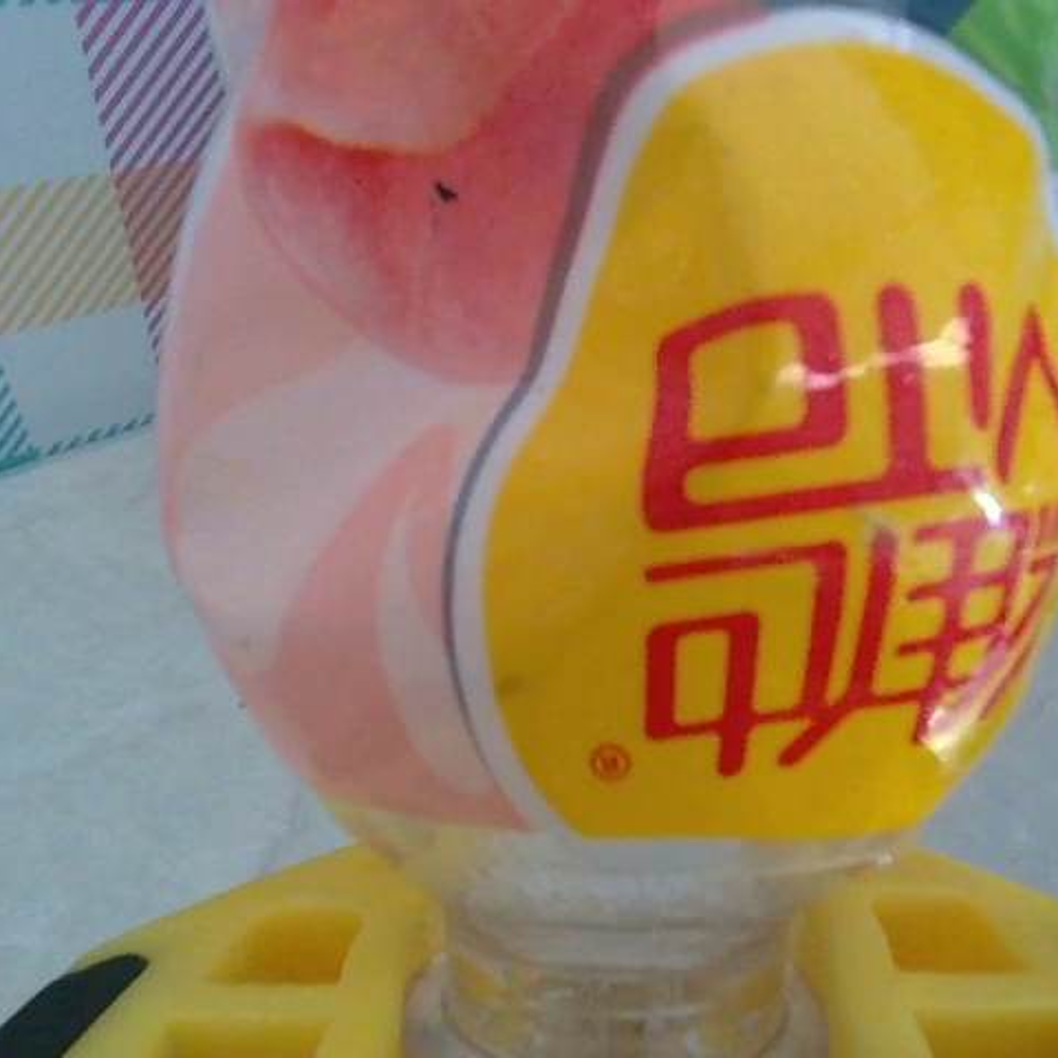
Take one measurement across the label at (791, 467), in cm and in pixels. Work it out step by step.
Real size ≈ 5.4 cm
Edge pixels: (650, 837), (952, 49)
Size in pixels = √((952 - 650)² + (837 - 49)²) = 844 px
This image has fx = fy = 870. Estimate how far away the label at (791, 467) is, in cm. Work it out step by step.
Distance = focal length · real size / size in pixels = 870 · 5.4 / 844 = 5.6 cm
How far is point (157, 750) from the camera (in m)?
0.440
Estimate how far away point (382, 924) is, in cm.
6.6
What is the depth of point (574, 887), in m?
0.060
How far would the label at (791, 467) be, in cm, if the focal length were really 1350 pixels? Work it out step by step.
Distance = focal length · real size / size in pixels = 1350 · 5.4 / 844 = 8.6 cm
